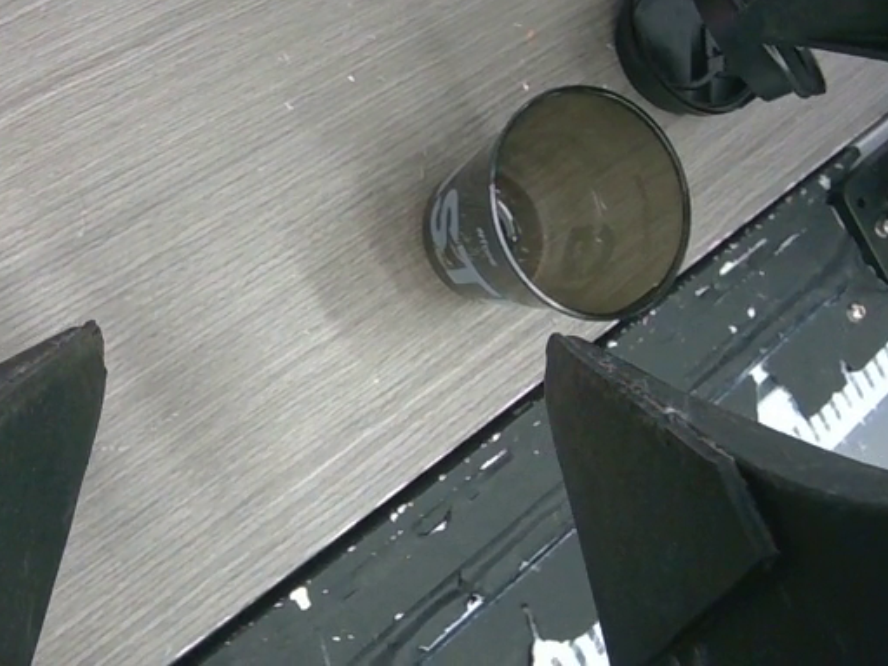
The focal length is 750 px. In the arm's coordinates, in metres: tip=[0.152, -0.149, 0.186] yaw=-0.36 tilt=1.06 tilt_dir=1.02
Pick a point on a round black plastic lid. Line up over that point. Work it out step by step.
Round black plastic lid: pixel (669, 56)
Where the gripper would land: (193, 360)
Error right in the image ≈ 0.246 m
Error up in the image ≈ 0.161 m
Image right, in the arm's axes = (cos(yaw), sin(yaw)) = (cos(-0.36), sin(-0.36)) = (0.936, -0.352)
Image up, in the arm's axes = (-sin(yaw), cos(yaw)) = (0.352, 0.936)
Move = error right × image right + error up × image up = 0.246 × (0.936, -0.352) + 0.161 × (0.352, 0.936) = (0.287, 0.064) m
New position = tip + move = (0.152, -0.149) + (0.287, 0.064) = (0.439, -0.085) m
Distance to move = √(0.287² + 0.064²) = 0.294 m
Already lined up (within 0.02 m)? 0.294 ≥ 0.02, so no
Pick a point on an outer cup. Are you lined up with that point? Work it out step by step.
Outer cup: pixel (558, 214)
Where the gripper would land: (193, 360)
Error right in the image ≈ 0.163 m
Error up in the image ≈ 0.067 m
Image right, in the arm's axes = (cos(yaw), sin(yaw)) = (cos(-0.36), sin(-0.36)) = (0.936, -0.352)
Image up, in the arm's axes = (-sin(yaw), cos(yaw)) = (0.352, 0.936)
Move = error right × image right + error up × image up = 0.163 × (0.936, -0.352) + 0.067 × (0.352, 0.936) = (0.176, 0.005) m
New position = tip + move = (0.152, -0.149) + (0.176, 0.005) = (0.328, -0.144) m
Distance to move = √(0.176² + 0.005²) = 0.176 m
Lined up (within 0.02 m)? 0.176 ≥ 0.02, so no
